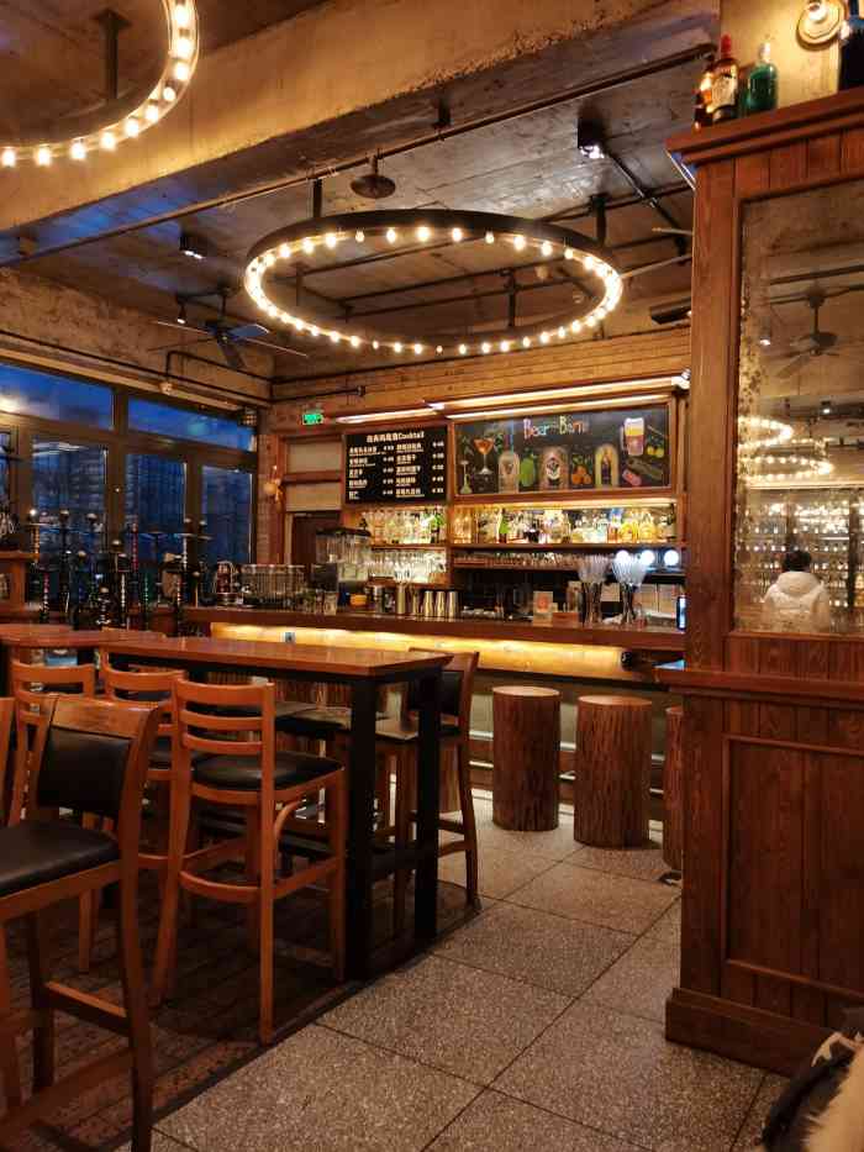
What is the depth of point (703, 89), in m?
2.515
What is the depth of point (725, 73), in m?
2.579
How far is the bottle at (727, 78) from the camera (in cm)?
262.0
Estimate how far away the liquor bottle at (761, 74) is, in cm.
246.6
